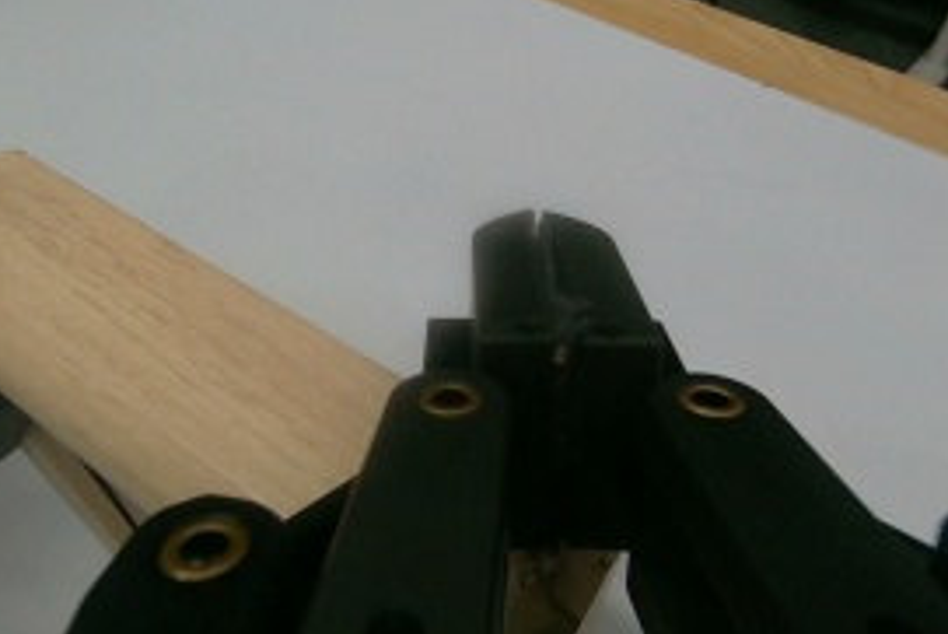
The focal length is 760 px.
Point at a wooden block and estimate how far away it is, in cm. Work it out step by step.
Location: (208, 397)
Endpoints: (64, 443), (180, 248)
Apparent span = sqrt((180 - 64)^2 + (443 - 248)^2) = 227 px
Real span: about 3.4 cm
Distance from the camera = focal length * real span / apparent span = 760 * 3.4 / 227 = 11.4 cm
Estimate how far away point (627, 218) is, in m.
0.302
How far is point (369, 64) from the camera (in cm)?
37.9
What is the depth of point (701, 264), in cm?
28.5
